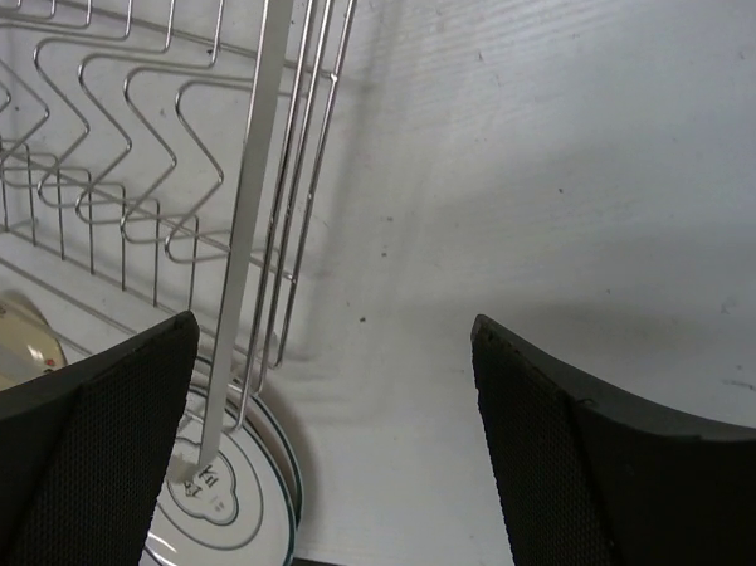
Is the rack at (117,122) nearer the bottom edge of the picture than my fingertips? No.
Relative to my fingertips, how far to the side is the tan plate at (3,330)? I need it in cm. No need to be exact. Estimate: 32 cm to the left.
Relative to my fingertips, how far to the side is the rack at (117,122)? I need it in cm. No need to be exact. Estimate: 16 cm to the left.
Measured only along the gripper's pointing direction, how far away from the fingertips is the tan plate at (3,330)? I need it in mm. 159 mm or so.
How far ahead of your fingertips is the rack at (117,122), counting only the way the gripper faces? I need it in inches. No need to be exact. Approximately 8 in.
